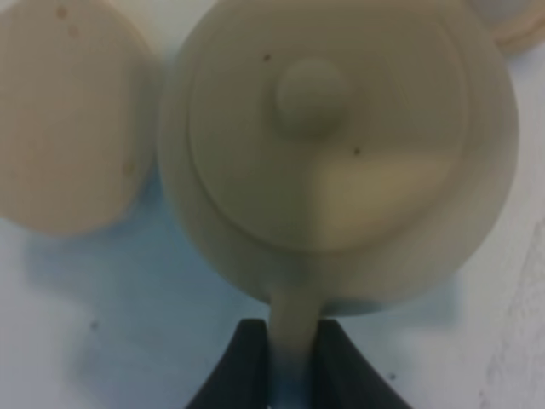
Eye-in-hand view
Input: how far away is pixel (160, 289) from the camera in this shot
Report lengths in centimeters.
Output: Pixel (160, 289) sits about 25.2 cm away.
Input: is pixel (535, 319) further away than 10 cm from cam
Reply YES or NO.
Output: YES
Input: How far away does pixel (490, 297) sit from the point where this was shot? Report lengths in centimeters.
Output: 20.4 cm from the camera.
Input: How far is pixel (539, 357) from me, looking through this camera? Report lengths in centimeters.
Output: It's about 19.9 cm away.
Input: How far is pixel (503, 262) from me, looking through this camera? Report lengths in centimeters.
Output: Estimated at 20.1 cm.
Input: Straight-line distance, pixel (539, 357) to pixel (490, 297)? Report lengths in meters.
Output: Approximately 0.028 m.
